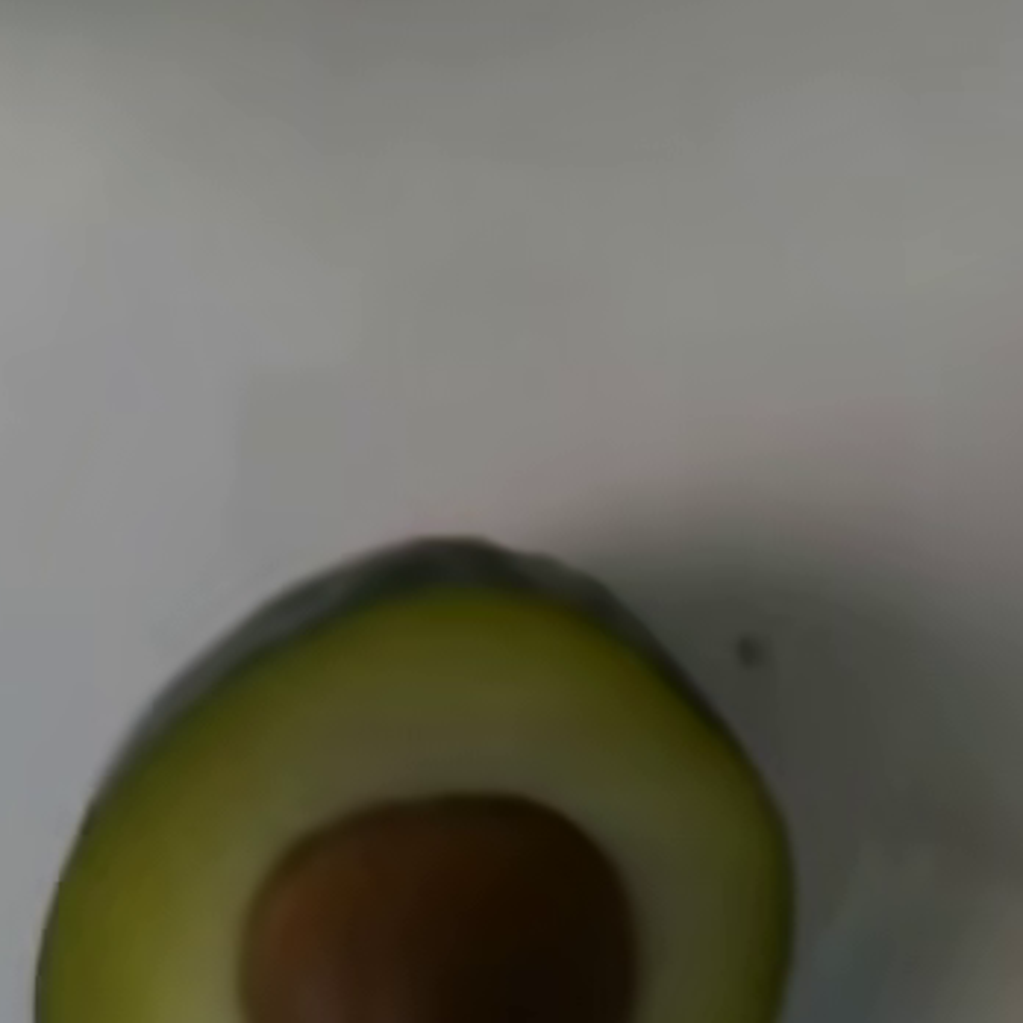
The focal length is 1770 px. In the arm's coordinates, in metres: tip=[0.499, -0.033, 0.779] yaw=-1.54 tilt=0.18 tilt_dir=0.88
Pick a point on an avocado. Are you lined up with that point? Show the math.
Avocado: pixel (413, 701)
Spot straight below the gripper: (431, 649)
Offset right in the image ≈ -0.001 m
Offset up in the image ≈ -0.004 m
Image right, in the arm's axes = (cos(yaw), sin(yaw)) = (cos(-1.54), sin(-1.54)) = (0.031, -1.000)
Image up, in the arm's axes = (-sin(yaw), cos(yaw)) = (1.000, 0.031)
Move = offset right × image right + offset up × image up = -0.001 × (0.031, -1.000) + (-0.004) × (1.000, 0.031) = (-0.004, 0.001) m
Target = tip + move = (0.499, -0.033) + (-0.004, 0.001) = (0.495, -0.032) m
Length of the move = √((-0.004)² + 0.001²) = 0.004 m
Lined up (within 0.02 m)? 0.004 < 0.02, so yes
